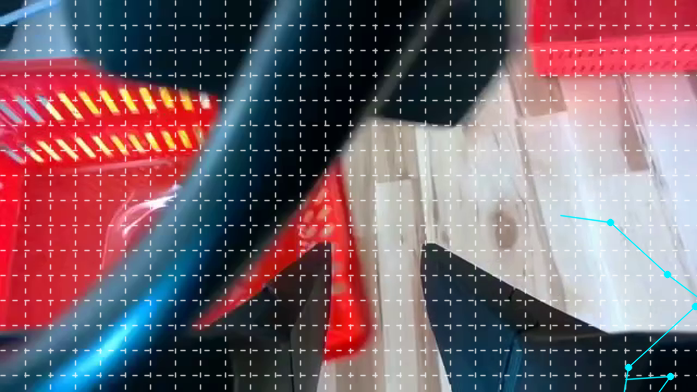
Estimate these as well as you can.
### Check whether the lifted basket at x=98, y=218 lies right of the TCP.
No.

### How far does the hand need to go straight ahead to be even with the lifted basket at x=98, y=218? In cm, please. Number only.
20.9

